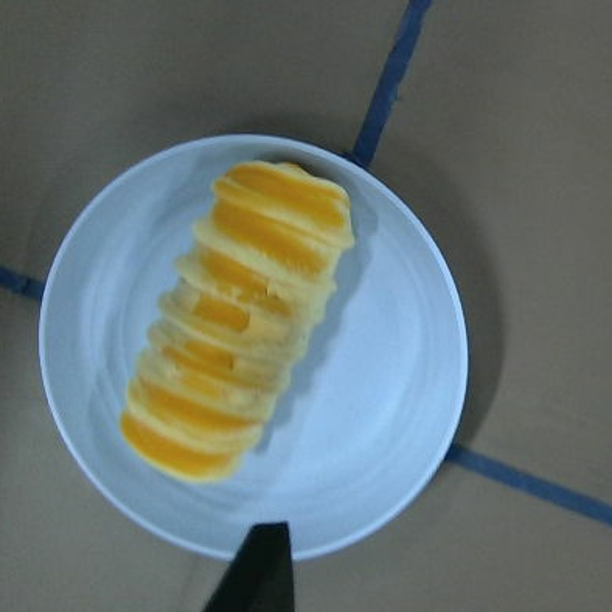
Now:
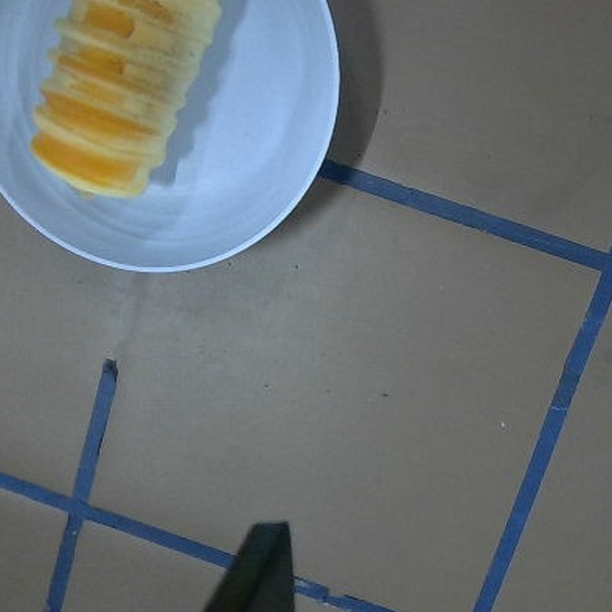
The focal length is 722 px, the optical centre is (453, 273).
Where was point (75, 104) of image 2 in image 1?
[178, 400]
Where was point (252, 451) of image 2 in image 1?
out of view
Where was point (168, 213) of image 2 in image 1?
[259, 483]
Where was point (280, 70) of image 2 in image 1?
[393, 344]
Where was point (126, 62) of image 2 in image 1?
[237, 358]
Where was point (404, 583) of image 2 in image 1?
out of view
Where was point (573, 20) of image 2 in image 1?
out of view
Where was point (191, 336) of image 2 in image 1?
hidden
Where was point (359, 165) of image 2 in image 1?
[471, 444]
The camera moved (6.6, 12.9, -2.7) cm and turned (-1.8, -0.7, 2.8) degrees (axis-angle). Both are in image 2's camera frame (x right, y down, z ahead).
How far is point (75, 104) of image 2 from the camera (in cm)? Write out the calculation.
Match in image 1: (178, 400)
Lens distortion: small
With the camera's turn undone = (178, 400) rotated by (1.8, 0.7, -2.8) degrees = (195, 389)
Parallax in y = 389 − 104 = 285 px
Pixels from centre = 389 − 273 = 116 px
Depth = (focal length × move down − pixels from centre × move ahead) / parallax = (722 × 12.9 − 116 × (-2.7)) / 285 = (9313.8 − (-313.2)) / 285 = 9627 / 285 = 33.8 cm
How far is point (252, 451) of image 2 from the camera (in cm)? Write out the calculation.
Match in image 1: out of view, so can't triangulate
Depth by eye ≈ 41.0 cm
